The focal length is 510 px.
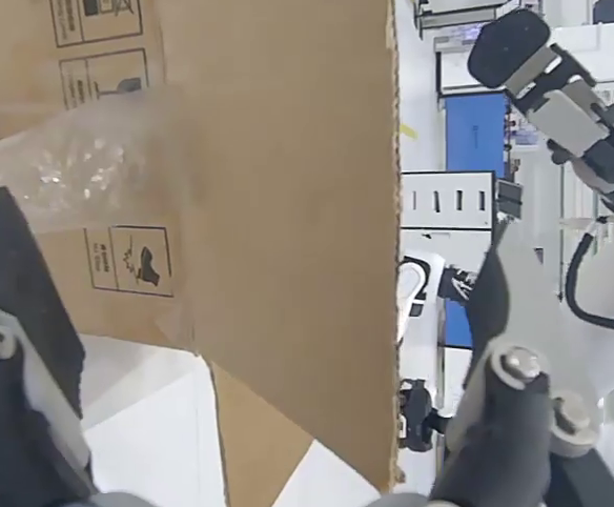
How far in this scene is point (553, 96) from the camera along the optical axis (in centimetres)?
30.9

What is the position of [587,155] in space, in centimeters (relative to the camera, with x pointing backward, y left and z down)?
(-32.5, -17.7, -6.2)

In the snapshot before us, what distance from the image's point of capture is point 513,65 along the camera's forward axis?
0.32 metres

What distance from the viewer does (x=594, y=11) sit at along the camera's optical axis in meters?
5.77

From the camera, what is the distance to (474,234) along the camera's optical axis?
124.16 inches

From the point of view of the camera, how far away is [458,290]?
7.895 feet

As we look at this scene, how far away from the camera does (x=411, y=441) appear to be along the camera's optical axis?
5.02 metres

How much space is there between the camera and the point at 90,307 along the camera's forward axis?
0.822 ft

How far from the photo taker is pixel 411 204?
3.29 meters

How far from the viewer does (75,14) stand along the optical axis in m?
0.20
